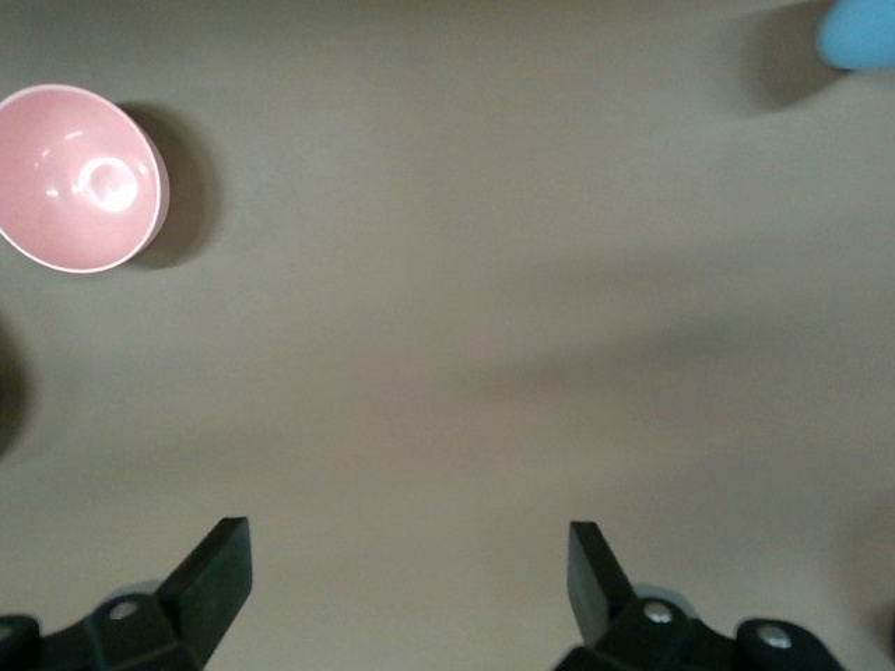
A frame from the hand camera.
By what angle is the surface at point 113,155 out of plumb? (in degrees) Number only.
72
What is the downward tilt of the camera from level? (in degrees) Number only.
78
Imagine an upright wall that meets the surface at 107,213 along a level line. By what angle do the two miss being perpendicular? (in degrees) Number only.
9
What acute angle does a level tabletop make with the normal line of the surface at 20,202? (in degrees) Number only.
43
